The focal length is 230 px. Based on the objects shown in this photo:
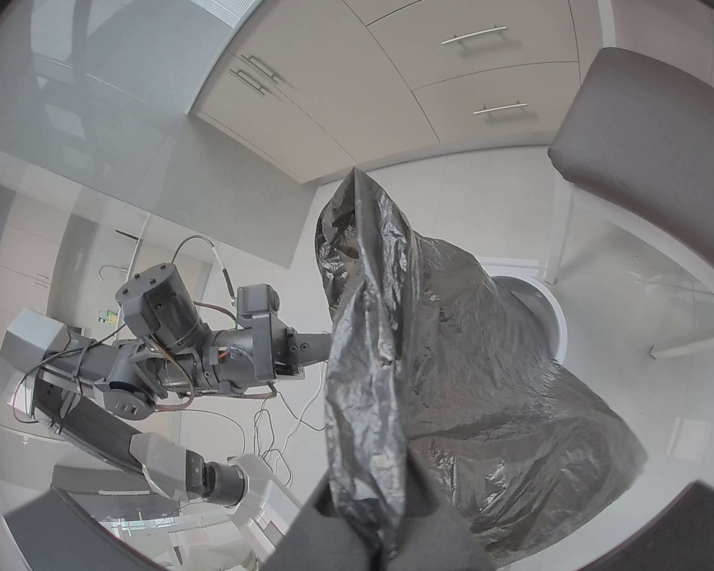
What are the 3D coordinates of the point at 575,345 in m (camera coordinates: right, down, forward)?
(0.526, 0.136, 0.409)

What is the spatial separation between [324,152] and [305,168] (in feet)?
0.604

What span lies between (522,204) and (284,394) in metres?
1.201

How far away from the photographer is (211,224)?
910 millimetres

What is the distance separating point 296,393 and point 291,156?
3.513 ft

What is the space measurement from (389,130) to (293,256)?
31.10 inches

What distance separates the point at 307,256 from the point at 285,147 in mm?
527

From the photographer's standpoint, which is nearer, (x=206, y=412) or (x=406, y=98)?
(x=406, y=98)

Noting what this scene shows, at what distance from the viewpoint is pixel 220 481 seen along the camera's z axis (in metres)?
0.296

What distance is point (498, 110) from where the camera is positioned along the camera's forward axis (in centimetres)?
50.4

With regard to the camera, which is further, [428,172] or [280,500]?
[428,172]

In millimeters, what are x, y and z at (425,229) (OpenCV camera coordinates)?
(236, -199, 789)

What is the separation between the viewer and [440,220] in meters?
0.758

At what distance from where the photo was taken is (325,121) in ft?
2.484

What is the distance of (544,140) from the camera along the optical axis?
560 millimetres

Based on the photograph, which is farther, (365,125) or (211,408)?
(211,408)

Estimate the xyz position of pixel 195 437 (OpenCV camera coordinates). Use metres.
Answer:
(-1.481, 1.314, 1.582)

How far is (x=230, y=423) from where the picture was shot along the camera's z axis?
4.028ft

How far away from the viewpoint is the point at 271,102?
69.6 centimetres

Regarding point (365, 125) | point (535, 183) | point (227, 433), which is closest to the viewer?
point (535, 183)

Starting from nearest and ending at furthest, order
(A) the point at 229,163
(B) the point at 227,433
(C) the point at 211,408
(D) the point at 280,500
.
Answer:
(D) the point at 280,500 → (A) the point at 229,163 → (B) the point at 227,433 → (C) the point at 211,408

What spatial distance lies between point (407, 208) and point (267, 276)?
36.60 inches

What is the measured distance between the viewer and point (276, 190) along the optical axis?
1132 millimetres
